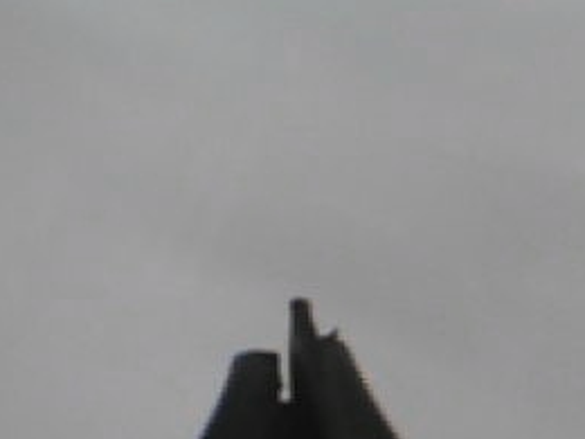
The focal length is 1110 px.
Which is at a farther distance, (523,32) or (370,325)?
(370,325)

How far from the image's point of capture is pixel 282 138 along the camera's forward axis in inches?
14.81

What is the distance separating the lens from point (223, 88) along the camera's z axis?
1.244ft

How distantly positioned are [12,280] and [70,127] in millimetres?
65

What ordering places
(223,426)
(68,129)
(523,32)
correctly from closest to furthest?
(223,426) < (523,32) < (68,129)

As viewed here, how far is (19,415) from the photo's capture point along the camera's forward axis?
0.43 metres

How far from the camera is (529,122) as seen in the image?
0.35 meters

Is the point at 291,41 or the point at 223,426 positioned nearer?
the point at 223,426

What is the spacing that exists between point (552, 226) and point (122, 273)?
6.07 inches

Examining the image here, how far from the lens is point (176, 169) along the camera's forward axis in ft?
1.28

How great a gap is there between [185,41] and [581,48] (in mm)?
133

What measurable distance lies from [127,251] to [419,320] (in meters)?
0.11

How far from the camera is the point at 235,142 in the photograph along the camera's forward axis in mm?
382

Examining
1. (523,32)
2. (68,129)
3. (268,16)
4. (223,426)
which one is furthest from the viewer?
(68,129)

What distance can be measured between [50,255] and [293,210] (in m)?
0.10

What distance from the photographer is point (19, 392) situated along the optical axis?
0.43 metres

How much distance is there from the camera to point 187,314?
40.1cm

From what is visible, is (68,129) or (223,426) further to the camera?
(68,129)

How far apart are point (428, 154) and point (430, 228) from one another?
25 mm

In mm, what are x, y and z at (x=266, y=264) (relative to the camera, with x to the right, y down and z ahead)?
(-9, 16, 387)

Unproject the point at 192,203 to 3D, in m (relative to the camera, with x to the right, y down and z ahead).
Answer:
(-0.035, -0.006, 0.391)

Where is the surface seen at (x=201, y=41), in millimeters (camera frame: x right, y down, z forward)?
(-32, -61, 379)

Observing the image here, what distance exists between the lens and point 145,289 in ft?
1.32
